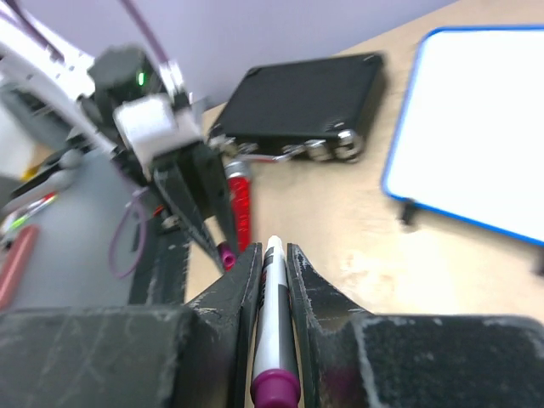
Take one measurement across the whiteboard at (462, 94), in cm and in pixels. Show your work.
Physical span ≈ 21.8 cm
Edge pixels: (462, 27), (462, 218)
Apparent span = 218 − 27 = 191 px
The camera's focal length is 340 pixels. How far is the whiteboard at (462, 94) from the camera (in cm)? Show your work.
Depth = focal length × physical span / apparent span = 340 × 21.8 / 191 = 38.8 cm
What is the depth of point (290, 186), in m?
0.561
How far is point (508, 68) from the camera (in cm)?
34.9
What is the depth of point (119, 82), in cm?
29.2
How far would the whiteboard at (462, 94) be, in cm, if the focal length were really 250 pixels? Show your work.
Depth = focal length × physical span / apparent span = 250 × 21.8 / 191 = 28.5 cm
